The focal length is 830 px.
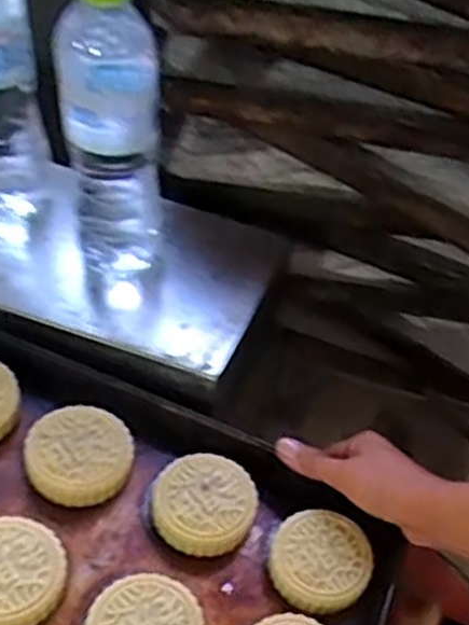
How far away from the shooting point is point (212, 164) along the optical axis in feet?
2.810

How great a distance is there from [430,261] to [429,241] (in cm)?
2.6

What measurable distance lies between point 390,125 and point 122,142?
277 millimetres

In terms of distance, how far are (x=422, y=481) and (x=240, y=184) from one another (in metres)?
0.376

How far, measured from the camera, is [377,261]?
0.864m

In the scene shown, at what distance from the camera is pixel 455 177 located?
79.5 centimetres

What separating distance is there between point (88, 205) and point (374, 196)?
28.2cm

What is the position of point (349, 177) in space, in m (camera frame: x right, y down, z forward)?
(0.111, -0.128, 0.798)

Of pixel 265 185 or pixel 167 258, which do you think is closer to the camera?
pixel 167 258

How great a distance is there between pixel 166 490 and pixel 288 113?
0.374 meters

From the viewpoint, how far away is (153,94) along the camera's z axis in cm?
58.9

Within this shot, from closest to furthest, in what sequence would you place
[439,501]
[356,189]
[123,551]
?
[439,501] < [123,551] < [356,189]

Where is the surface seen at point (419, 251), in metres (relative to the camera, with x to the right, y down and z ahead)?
(0.186, -0.061, 0.826)

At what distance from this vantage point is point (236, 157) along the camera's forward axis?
856mm

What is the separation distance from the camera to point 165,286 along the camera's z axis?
2.254 feet

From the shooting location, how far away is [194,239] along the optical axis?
71.6 centimetres

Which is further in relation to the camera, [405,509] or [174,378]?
[174,378]

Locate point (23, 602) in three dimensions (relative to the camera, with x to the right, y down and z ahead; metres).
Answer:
(-0.130, 0.180, 0.520)

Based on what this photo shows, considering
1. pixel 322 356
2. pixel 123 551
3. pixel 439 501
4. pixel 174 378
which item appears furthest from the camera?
pixel 322 356

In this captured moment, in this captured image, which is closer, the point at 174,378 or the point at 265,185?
the point at 174,378

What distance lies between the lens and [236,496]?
1.923ft

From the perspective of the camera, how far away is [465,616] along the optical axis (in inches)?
37.24

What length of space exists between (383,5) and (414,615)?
2.107 feet
